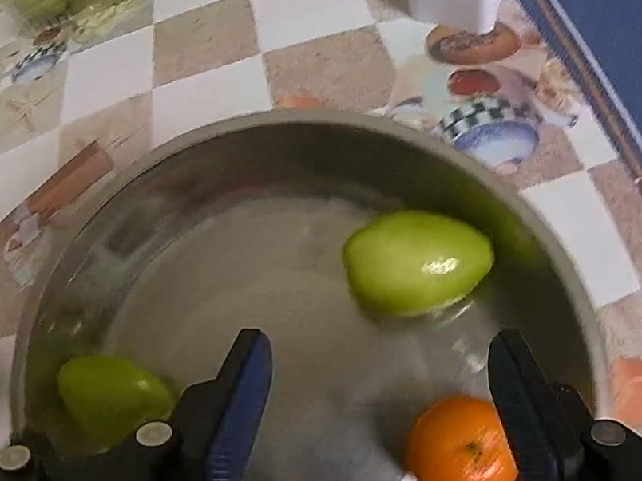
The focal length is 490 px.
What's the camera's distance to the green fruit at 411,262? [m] About 0.174 m.
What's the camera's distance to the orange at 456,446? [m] About 0.143 m.
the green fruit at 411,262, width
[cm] Approximately 3.9 cm.
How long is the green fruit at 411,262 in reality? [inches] 2.2 in end to end.
